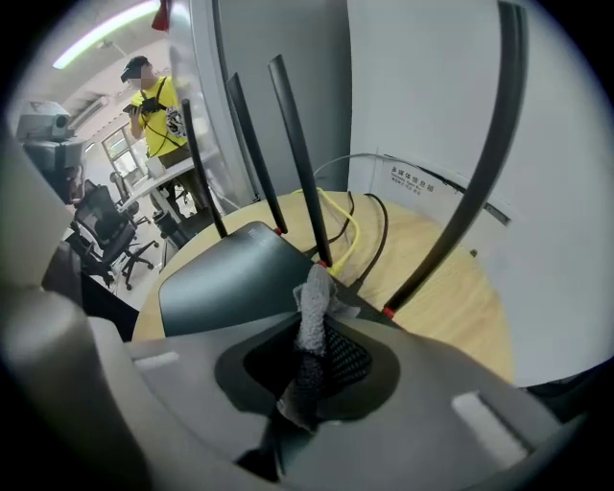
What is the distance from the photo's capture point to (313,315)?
0.094m

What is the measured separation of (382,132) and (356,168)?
127 mm

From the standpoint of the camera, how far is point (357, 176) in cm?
38.7

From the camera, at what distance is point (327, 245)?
144 mm

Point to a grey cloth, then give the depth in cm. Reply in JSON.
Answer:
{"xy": [310, 321], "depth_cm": 9.2}

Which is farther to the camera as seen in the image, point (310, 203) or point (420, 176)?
point (420, 176)

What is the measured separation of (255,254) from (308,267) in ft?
0.208

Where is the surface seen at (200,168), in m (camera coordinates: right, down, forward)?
(-0.123, -0.086, 0.131)

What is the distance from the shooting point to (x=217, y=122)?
0.689 ft

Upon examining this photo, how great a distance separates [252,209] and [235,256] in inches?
6.92

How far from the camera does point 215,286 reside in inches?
5.25

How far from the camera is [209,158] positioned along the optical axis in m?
0.353

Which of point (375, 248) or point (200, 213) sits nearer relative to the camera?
point (375, 248)

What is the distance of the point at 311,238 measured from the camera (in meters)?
0.232

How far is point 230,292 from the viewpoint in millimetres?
128

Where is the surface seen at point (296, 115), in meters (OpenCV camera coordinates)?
(-0.009, -0.092, 0.083)

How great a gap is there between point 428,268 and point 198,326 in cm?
18.6

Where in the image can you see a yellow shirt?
(158, 116)

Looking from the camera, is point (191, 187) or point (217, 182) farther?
point (191, 187)
